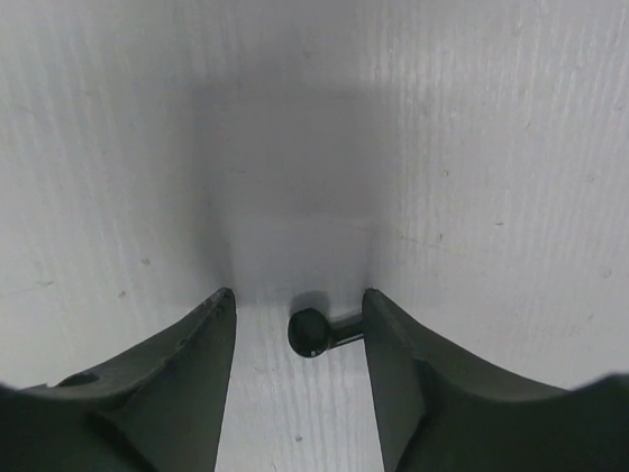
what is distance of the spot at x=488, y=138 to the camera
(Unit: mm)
130 millimeters

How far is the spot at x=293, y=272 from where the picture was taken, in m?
0.148 meters

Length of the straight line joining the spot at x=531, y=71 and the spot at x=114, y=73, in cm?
11.6 centimeters

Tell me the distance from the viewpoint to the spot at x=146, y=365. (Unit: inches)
3.2 inches

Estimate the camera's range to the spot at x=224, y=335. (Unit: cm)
12.3 centimeters

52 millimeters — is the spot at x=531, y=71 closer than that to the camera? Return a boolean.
false

